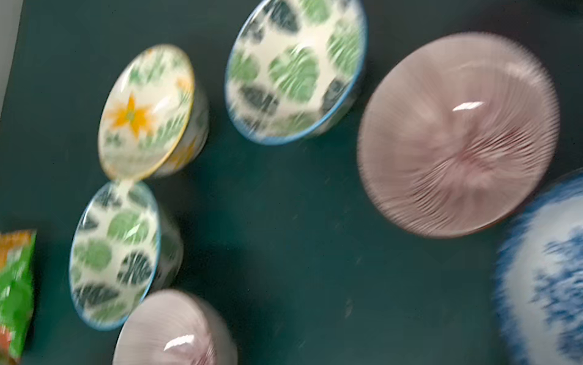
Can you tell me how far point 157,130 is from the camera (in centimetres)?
45.0

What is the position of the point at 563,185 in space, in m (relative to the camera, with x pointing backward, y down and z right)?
(-0.211, 0.002, 0.148)

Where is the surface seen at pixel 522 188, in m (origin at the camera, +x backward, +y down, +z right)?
(-0.227, 0.004, 0.135)

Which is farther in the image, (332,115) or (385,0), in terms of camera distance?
(385,0)

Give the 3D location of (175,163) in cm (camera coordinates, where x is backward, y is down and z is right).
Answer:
(-39.3, -1.4, -10.4)

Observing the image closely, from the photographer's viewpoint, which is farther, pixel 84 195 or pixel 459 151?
pixel 84 195

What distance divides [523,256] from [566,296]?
0.093 ft

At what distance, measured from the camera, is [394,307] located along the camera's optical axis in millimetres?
285

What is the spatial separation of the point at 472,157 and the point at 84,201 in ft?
1.46

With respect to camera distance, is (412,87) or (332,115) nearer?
(412,87)

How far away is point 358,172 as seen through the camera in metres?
0.33

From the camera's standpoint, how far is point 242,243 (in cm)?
37.5

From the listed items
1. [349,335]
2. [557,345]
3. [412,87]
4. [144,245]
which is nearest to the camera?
[557,345]

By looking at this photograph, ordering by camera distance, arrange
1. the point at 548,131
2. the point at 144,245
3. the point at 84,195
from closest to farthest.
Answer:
the point at 548,131
the point at 144,245
the point at 84,195

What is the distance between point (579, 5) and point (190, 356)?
388 millimetres

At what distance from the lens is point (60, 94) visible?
0.60m

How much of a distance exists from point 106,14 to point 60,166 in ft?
0.64

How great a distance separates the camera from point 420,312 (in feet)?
0.90

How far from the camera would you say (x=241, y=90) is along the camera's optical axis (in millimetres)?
363

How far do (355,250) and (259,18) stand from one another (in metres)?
0.20

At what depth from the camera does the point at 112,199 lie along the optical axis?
42.5 cm

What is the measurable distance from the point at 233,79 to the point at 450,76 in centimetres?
18.1

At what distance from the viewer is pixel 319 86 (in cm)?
36.1
